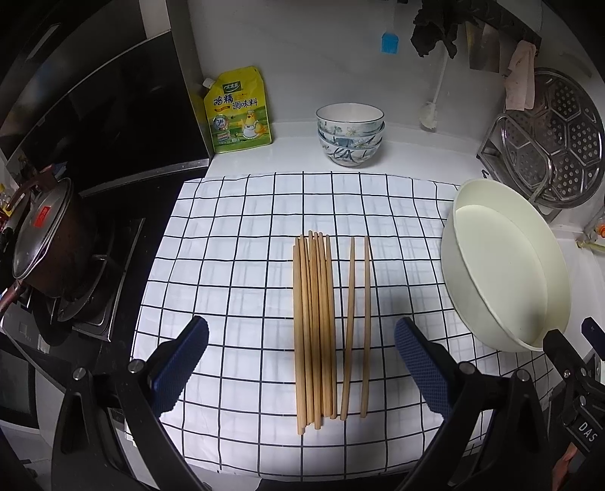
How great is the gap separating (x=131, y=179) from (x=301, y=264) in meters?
0.48

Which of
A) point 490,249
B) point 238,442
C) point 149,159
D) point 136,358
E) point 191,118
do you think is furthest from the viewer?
point 149,159

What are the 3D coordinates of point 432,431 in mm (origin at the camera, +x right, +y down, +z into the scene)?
(159, 217, 184)

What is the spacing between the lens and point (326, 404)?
0.710 feet

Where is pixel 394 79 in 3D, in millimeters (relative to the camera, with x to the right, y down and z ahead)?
(188, -354, 344)

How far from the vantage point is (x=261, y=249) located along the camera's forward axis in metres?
0.32

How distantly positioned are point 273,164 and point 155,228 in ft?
0.83

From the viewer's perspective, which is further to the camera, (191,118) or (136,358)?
(191,118)

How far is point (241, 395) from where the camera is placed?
0.22 meters

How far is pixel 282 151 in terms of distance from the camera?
0.45 meters

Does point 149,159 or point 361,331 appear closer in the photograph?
point 361,331

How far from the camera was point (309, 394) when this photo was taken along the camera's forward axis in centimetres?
22.3

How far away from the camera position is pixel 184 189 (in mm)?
376

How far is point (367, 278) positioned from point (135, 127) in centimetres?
51.6

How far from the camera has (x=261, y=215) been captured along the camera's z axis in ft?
1.16

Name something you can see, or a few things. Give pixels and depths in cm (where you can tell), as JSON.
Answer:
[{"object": "checked cloth", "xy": [235, 242], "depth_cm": 32.9}, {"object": "yellow seasoning pouch", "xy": [238, 111], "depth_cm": 39.7}, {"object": "lidded pot", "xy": [45, 238]}]

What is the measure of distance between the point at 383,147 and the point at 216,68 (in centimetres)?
39.3

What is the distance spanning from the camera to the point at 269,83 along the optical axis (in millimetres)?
367
